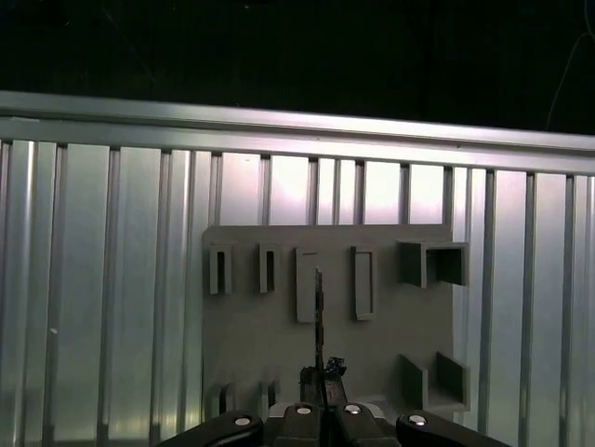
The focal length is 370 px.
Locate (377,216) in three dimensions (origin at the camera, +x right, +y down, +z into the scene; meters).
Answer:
(0.067, -0.009, 0.310)

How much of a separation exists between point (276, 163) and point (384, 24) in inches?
42.38

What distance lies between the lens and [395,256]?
305mm

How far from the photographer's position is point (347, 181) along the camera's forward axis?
0.31m

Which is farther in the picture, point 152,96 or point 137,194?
point 152,96

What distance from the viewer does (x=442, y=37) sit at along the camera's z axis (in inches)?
46.45

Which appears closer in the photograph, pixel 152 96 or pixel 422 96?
pixel 152 96

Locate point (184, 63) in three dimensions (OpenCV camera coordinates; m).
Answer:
(-0.334, -0.482, 1.077)

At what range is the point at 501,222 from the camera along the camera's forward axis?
12.74 inches

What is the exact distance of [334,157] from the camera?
30.7cm

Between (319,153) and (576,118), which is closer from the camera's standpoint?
(319,153)

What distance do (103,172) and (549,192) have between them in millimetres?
382

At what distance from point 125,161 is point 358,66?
1.02 metres

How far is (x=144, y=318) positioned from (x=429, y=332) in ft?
0.76

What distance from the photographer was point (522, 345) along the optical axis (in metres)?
0.32

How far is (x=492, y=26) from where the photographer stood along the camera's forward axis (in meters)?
1.21

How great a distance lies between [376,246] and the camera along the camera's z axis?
0.993 feet

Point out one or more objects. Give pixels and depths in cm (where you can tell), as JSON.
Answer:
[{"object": "tray", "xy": [252, 336], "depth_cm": 29.0}, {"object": "ram", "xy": [318, 312]}]
